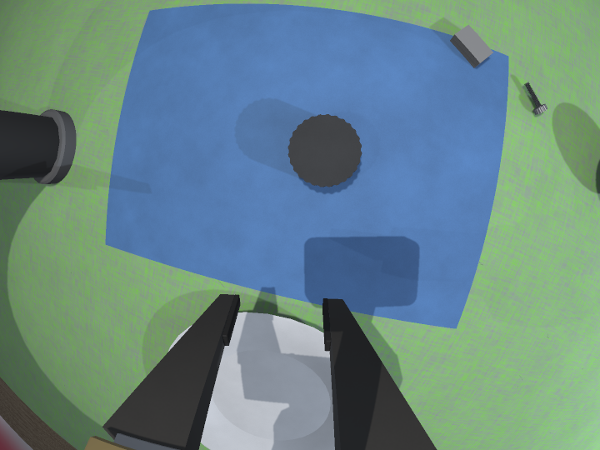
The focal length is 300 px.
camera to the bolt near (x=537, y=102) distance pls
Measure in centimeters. The camera is 19.3cm from the bolt near (x=537, y=102).
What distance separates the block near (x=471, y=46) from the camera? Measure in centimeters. Looks like 19.2cm.
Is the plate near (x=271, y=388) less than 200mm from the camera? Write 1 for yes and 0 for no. 0
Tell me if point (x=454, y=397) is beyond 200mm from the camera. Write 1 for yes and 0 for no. 1
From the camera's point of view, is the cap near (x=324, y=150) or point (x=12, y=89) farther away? That's point (x=12, y=89).
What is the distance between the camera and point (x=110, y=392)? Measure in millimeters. It's 312mm away.
